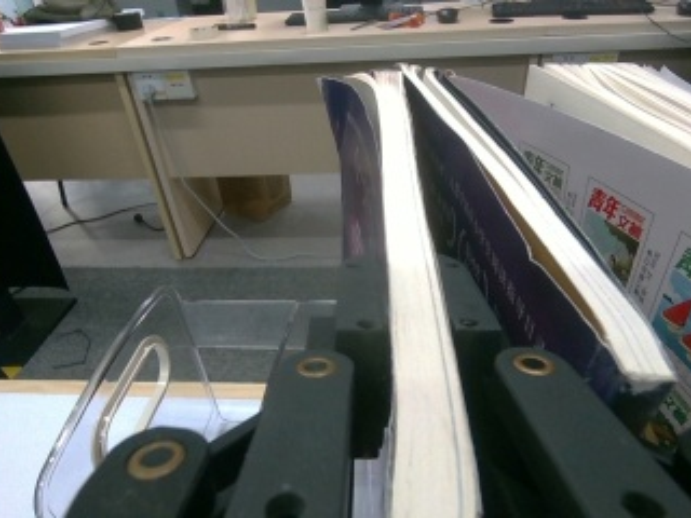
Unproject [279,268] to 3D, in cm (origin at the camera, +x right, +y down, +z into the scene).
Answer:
(-23.6, 3.5, 170.5)

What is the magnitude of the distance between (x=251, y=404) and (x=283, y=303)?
0.134m

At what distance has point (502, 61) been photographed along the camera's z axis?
1.287 m

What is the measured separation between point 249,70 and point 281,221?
2.409 ft

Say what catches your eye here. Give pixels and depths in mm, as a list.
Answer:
- upright purple-covered magazine (407,268): 87 mm

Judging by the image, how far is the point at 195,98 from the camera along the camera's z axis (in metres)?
1.428

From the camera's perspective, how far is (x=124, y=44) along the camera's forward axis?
139.6 cm

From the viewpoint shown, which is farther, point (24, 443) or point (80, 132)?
point (80, 132)

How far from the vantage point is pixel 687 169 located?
10.3 centimetres

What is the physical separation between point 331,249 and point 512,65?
0.880 meters

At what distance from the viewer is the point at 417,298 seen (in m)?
0.081

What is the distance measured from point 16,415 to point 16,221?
44.60 inches

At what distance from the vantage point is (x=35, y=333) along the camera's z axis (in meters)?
1.441

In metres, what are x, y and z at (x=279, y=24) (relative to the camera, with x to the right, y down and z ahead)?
(-0.208, -0.743, 1.489)

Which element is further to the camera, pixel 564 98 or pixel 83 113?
pixel 83 113

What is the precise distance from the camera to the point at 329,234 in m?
1.885

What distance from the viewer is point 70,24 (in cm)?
148.7

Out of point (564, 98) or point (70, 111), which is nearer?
point (564, 98)
